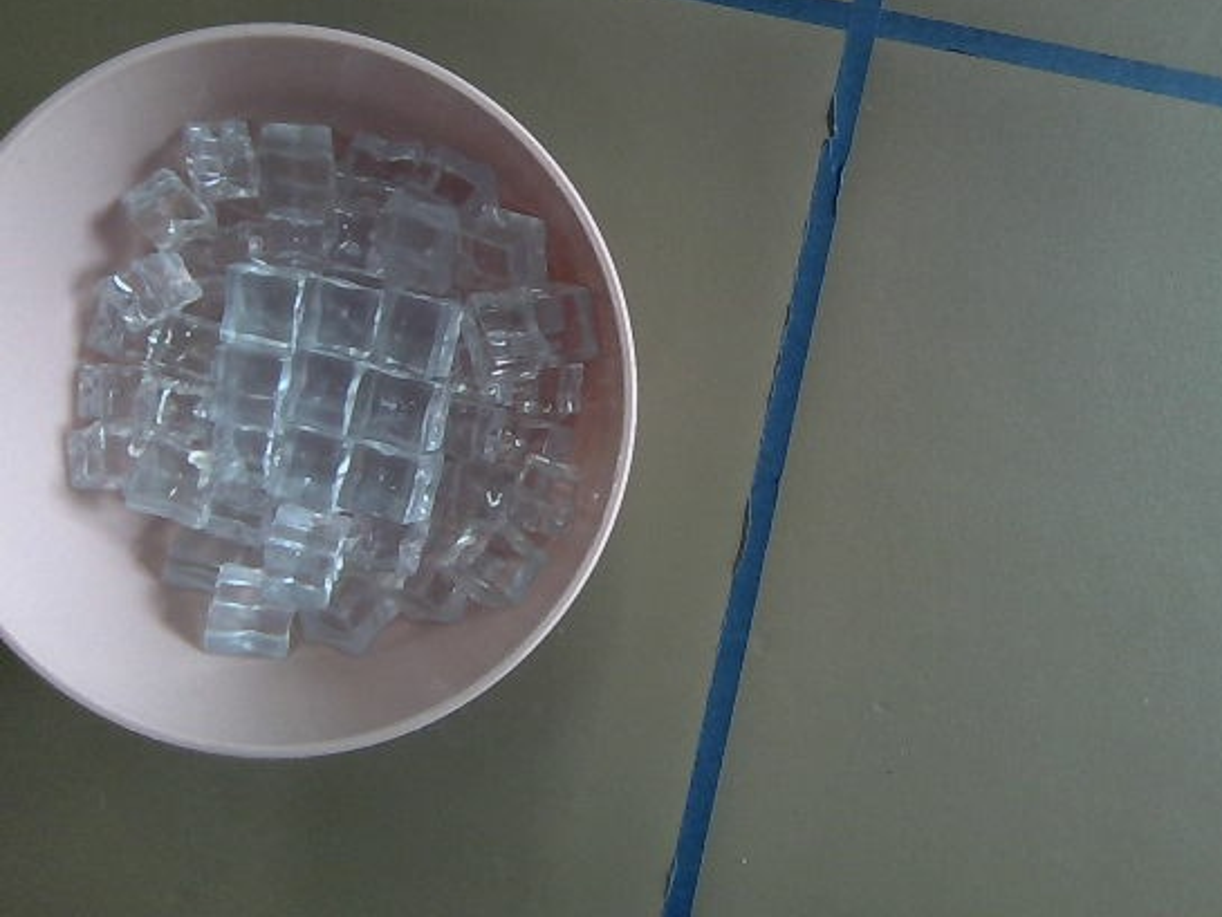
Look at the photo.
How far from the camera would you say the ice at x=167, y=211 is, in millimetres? Its depth is about 329 millimetres.
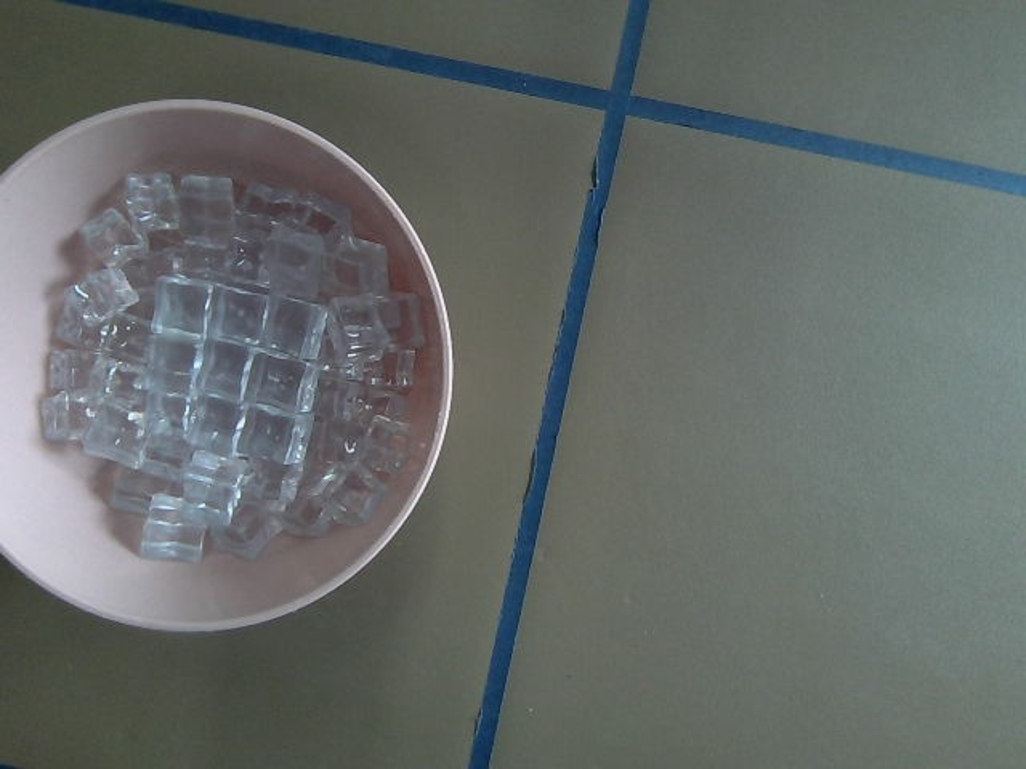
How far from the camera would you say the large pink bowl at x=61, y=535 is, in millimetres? Its depth is about 310 millimetres.
